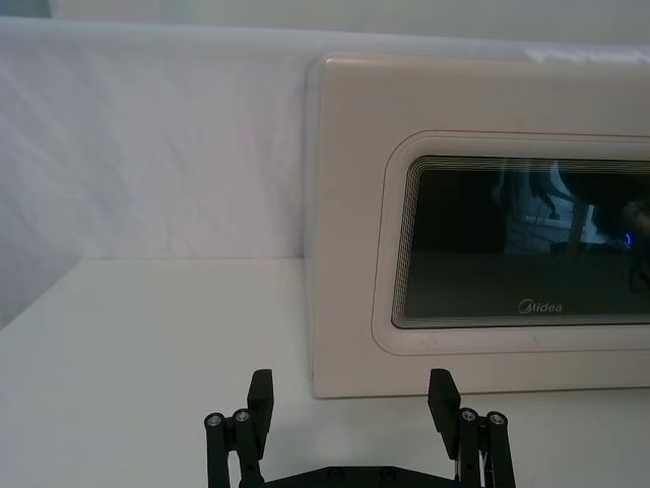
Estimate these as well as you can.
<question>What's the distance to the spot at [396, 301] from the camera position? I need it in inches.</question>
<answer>From where the picture was taken, the spot at [396, 301] is about 11.0 inches away.</answer>
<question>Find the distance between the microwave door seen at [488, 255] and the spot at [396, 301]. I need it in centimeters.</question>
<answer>The distance from the microwave door seen at [488, 255] to the spot at [396, 301] is 6.9 centimeters.</answer>
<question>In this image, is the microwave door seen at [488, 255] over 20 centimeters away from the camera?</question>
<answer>Yes.</answer>
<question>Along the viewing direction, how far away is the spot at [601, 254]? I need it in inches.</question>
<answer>Along the camera's viewing axis, the spot at [601, 254] is 11.0 inches out.</answer>
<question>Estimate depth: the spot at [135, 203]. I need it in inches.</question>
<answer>The spot at [135, 203] lies at roughly 20.7 inches from the camera.</answer>
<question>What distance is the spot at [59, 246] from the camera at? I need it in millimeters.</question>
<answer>The z-distance from the camera to the spot at [59, 246] is 538 millimeters.</answer>
